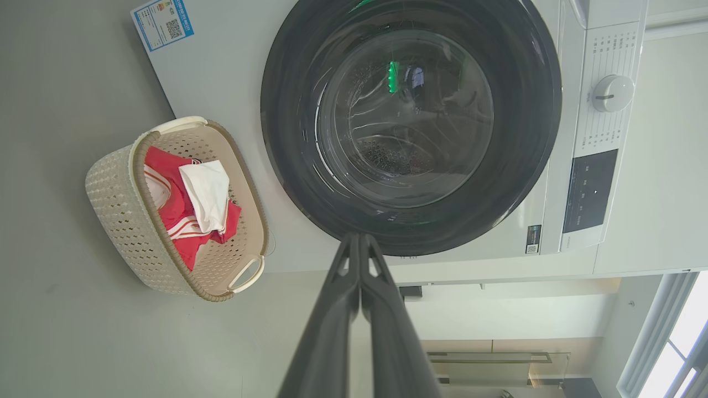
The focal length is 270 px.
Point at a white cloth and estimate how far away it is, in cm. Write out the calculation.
Location: (205, 177)
Endpoints: (200, 164), (223, 231)
Size in pixels = √((223 - 200)² + (231 - 164)²) = 71 px
Physical size ≈ 12.5 cm
Distance = focal length · physical size / size in pixels = 270 · 12.5 / 71 = 47.5 cm
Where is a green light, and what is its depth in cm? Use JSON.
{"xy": [391, 64], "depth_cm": 48.0}
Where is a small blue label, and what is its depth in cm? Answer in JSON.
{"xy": [163, 22], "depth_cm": 44.4}
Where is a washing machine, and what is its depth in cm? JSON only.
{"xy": [423, 115], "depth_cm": 50.4}
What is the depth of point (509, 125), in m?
0.426
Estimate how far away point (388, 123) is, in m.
0.525
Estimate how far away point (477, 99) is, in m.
0.451
